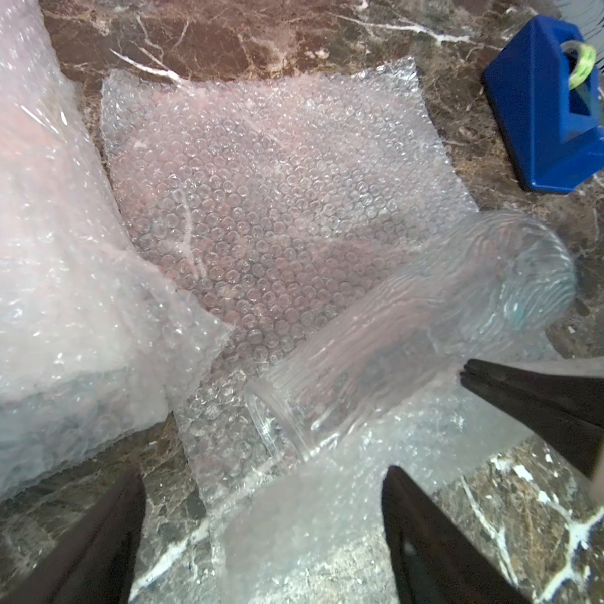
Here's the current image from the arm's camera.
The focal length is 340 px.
Q1. For the fingers to point straight at the bubble wrap @ (x=257, y=198), how much horizontal and vertical travel is needed?
A1. Left by 3 mm / up by 32 mm.

Q2. Along the gripper's pointing direction, how far is the fingertip plane from the bubble wrap @ (x=257, y=198)?
A2. 198 mm.

